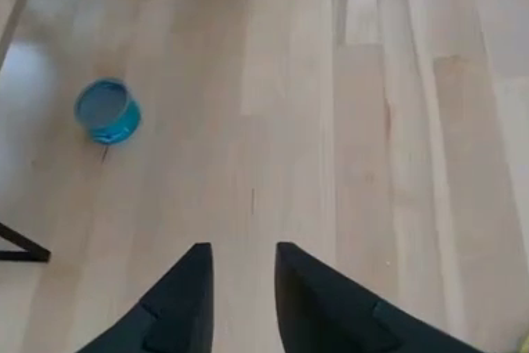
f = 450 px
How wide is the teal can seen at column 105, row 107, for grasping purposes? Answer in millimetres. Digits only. 60
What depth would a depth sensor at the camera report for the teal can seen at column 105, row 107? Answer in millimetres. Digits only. 480
